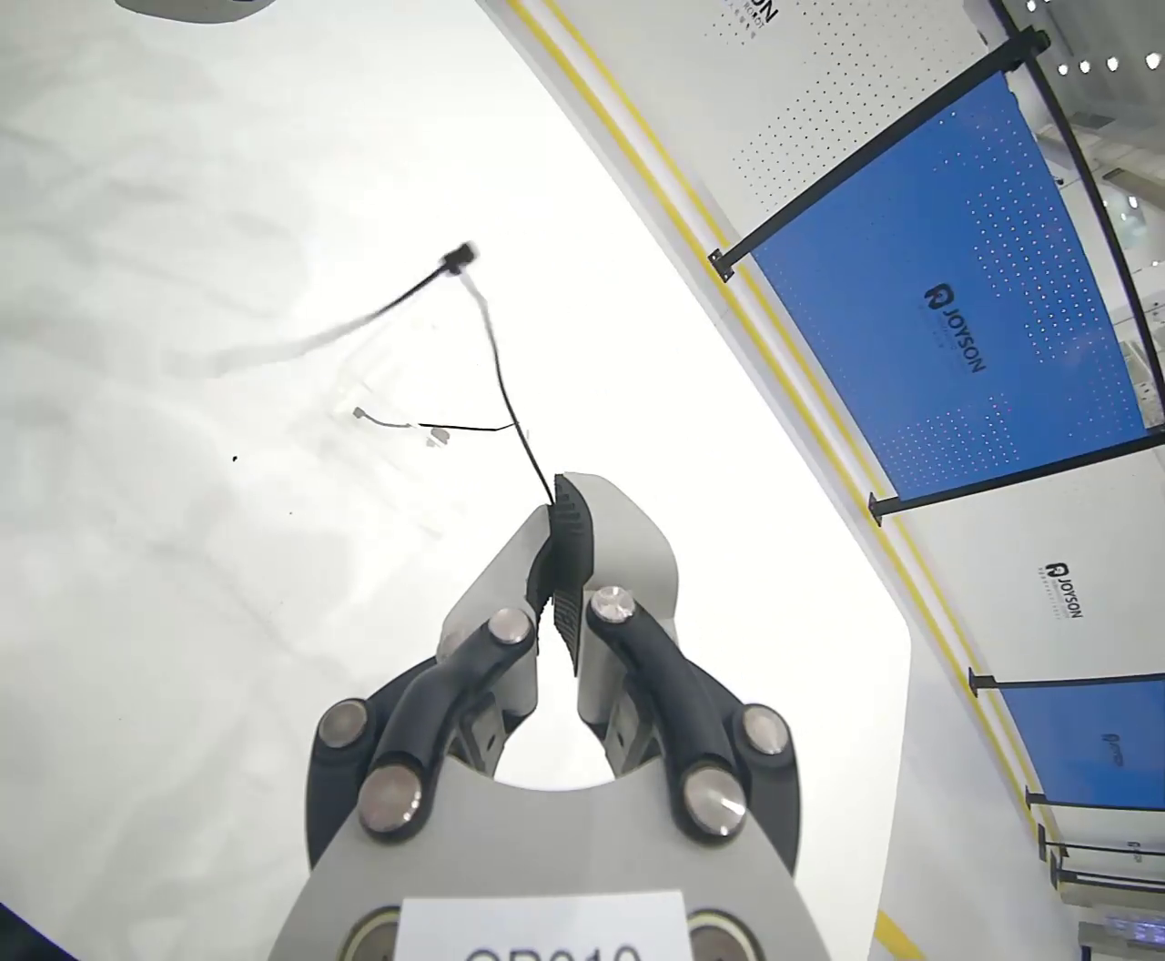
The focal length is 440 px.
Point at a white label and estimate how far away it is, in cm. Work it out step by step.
Location: (596, 925)
Endpoints: (400, 925), (686, 925)
Size in the image = 686 - 400 = 286 px
Physical size: about 3.2 cm
Depth = focal length * physical size / size in the image = 440 * 3.2 / 286 = 4.9 cm
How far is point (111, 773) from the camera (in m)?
0.141
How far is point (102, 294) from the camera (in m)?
0.174
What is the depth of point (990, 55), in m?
1.061
